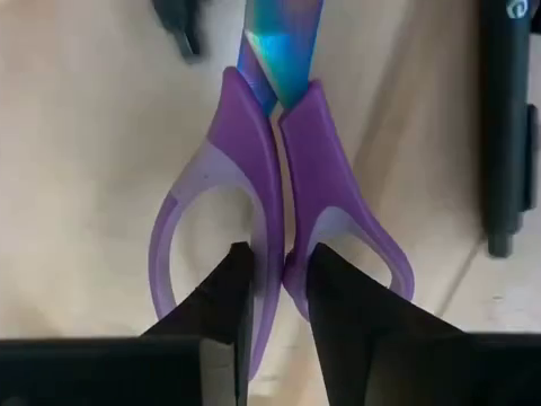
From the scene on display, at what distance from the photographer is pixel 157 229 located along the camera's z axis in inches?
4.79

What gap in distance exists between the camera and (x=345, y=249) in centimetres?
12.2

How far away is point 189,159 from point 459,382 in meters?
0.10

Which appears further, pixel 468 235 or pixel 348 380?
pixel 468 235

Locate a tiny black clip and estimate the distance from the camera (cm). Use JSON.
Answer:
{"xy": [180, 24], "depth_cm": 9.4}

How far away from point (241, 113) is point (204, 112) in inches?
0.78

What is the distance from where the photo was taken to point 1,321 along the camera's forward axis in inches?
6.00

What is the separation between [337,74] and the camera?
3.98 inches

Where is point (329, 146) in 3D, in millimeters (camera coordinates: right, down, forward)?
(16, -15, 99)

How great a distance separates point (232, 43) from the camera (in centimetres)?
10.2

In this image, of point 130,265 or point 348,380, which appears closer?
point 348,380

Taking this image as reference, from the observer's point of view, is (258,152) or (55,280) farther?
(55,280)

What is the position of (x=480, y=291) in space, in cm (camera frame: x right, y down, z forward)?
(7.3, 3.1, 13.0)

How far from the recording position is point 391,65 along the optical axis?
10.0 centimetres

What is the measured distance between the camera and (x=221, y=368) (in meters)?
0.05

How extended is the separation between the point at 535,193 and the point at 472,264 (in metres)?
0.03

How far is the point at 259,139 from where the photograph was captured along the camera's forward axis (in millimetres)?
97

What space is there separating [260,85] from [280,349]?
105mm
